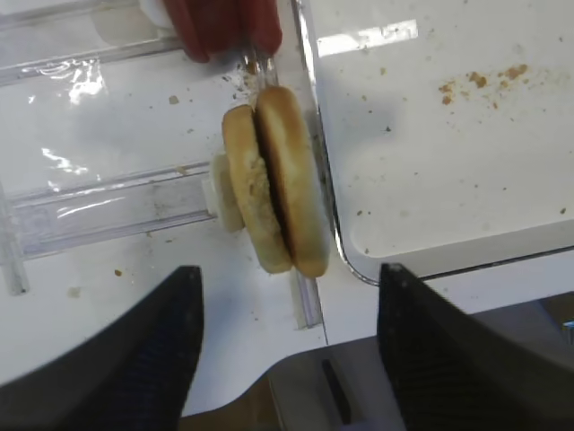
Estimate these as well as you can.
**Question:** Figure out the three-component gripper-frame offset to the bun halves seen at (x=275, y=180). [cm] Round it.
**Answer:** 1 cm to the left, 1 cm up and 7 cm forward in the hand's frame.

